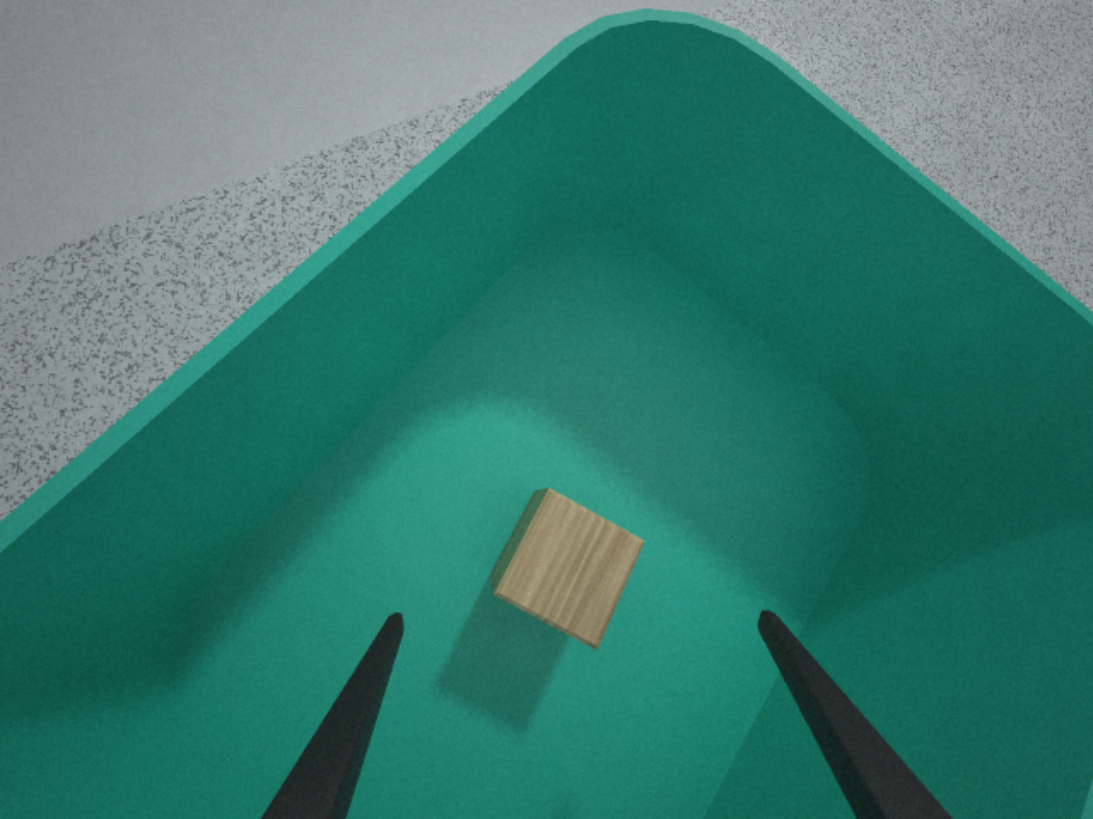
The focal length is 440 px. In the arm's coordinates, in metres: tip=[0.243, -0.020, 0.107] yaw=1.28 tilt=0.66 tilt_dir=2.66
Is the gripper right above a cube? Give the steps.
Cube: at (566, 565)
Going straight down, the gripper lands at: (560, 595)
Offset right in the image ≈ 0.002 m
Offset up in the image ≈ 0.008 m
Image right, in the arm's axes = (cos(yaw), sin(yaw)) = (cos(1.28), sin(1.28)) = (0.287, 0.958)
Image up, in the arm's axes = (-sin(yaw), cos(yaw)) = (-0.958, 0.287)
Move = offset right × image right + offset up × image up = 0.002 × (0.287, 0.958) + 0.008 × (-0.958, 0.287) = (-0.007, 0.004) m
New position = tip + move = (0.243, -0.020) + (-0.007, 0.004) = (0.236, -0.016) m
Length of the move = √((-0.007)² + 0.004²) = 0.008 m
Lined up (within 0.02 m)? 0.008 < 0.02, so yes
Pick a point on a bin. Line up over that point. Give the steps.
Bin: at (632, 371)
Going straight down, the gripper lands at: (560, 595)
Offset right in the image ≈ 0.034 m
Offset up in the image ≈ 0.071 m
Image right, in the arm's axes = (cos(yaw), sin(yaw)) = (cos(1.28), sin(1.28)) = (0.287, 0.958)
Image up, in the arm's axes = (-sin(yaw), cos(yaw)) = (-0.958, 0.287)
Move = offset right × image right + offset up × image up = 0.034 × (0.287, 0.958) + 0.071 × (-0.958, 0.287) = (-0.058, 0.053) m
New position = tip + move = (0.243, -0.020) + (-0.058, 0.053) = (0.185, 0.033) m
Length of the move = √((-0.058)² + 0.053²) = 0.079 m
Lined up already (within 0.02 m)? 0.079 ≥ 0.02, so no
